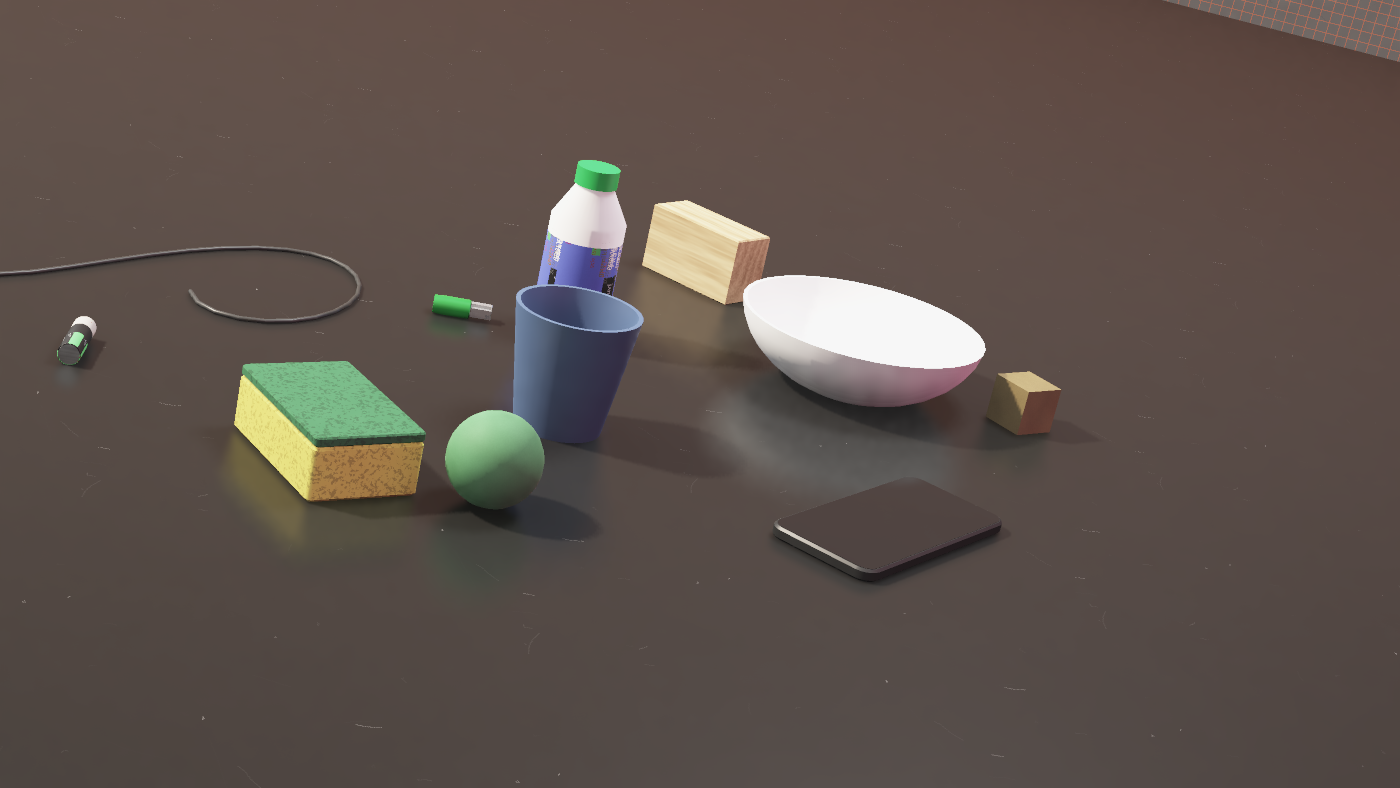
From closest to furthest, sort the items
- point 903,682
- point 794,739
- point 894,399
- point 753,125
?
point 794,739
point 903,682
point 894,399
point 753,125

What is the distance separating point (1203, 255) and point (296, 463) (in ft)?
3.882

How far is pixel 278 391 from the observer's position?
1312mm

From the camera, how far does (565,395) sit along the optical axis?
4.653 feet

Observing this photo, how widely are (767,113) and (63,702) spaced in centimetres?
146.9

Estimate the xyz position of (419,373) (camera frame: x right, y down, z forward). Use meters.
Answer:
(-0.183, -0.013, 1.494)

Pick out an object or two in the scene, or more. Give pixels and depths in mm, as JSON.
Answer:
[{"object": "bowl", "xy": [861, 335], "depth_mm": 1703}, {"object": "block", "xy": [704, 251], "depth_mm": 1764}]

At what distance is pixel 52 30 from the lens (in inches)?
82.81

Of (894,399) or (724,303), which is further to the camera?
(724,303)

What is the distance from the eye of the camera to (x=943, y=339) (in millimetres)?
1681

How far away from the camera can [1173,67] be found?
3.149 meters

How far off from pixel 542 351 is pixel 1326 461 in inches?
25.38

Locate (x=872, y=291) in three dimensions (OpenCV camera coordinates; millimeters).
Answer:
(129, -76, 1710)

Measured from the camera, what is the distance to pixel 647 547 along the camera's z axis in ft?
4.314

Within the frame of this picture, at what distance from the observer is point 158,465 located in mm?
1281

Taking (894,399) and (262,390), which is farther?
(894,399)

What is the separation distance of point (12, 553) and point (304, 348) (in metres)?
0.371

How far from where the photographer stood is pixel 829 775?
1.112 m
